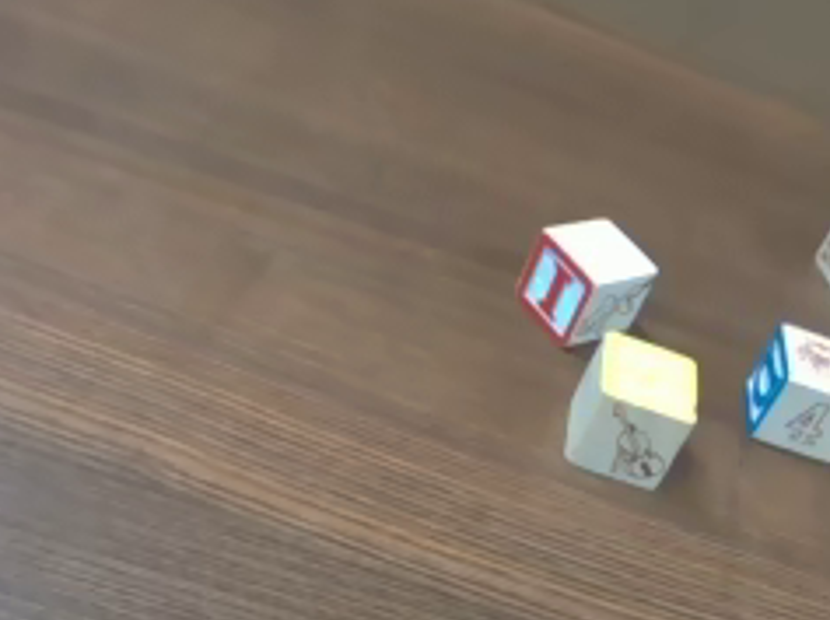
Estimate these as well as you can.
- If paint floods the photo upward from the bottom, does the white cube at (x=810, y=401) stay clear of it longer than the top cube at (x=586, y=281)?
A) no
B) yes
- A
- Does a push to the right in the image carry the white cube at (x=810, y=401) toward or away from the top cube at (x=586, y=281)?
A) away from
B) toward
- A
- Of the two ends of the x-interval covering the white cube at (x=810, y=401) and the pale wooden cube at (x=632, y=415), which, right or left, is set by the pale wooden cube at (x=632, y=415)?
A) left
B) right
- A
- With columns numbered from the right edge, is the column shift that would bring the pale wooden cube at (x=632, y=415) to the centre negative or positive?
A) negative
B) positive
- B
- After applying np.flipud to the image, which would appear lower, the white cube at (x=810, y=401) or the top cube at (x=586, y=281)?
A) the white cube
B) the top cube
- B
